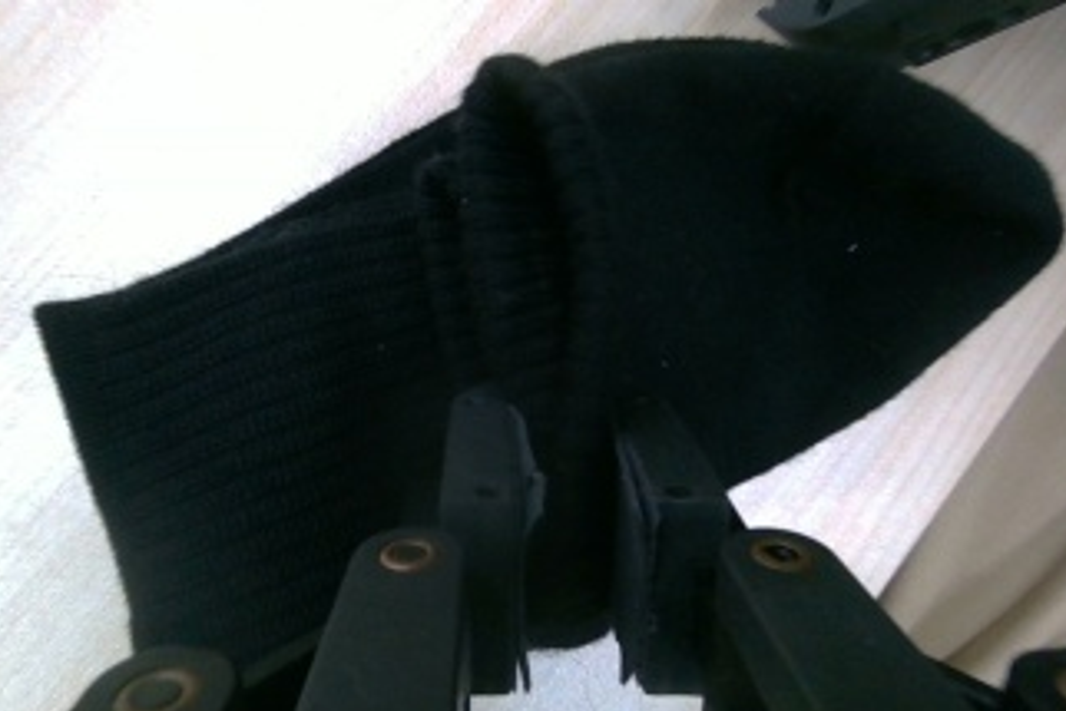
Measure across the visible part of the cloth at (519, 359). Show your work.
Actual span ≈ 13.7 cm
Endpoints: (124, 578), (967, 113)
Span in the image = √((967 - 124)² + (578 - 113)²) = 963 px
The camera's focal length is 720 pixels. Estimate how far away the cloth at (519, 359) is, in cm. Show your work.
Distance = focal length × actual span / span in the image = 720 × 13.7 / 963 = 10.2 cm
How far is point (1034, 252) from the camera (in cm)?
11.8
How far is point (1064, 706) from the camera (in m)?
0.053
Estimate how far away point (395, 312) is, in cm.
9.9
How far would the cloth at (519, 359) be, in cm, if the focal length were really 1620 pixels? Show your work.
Distance = focal length × actual span / span in the image = 1620 × 13.7 / 963 = 23.0 cm
